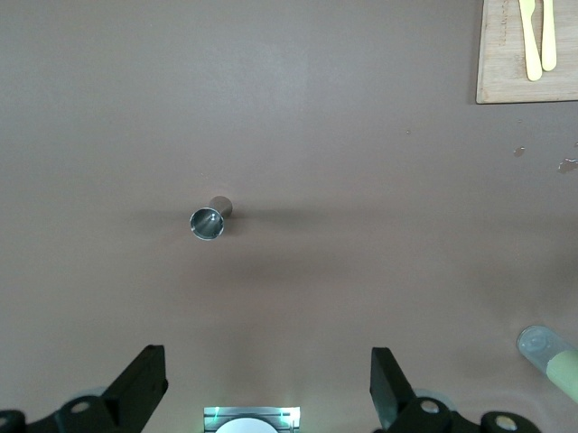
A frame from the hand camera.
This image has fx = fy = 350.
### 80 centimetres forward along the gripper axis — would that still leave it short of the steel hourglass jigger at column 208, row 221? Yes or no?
no

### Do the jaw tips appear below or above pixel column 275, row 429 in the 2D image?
In the 2D image, the jaw tips are above pixel column 275, row 429.

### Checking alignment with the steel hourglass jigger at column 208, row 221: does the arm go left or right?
Pretty sure it's left.

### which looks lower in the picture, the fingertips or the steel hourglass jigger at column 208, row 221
The fingertips are lower in the picture.

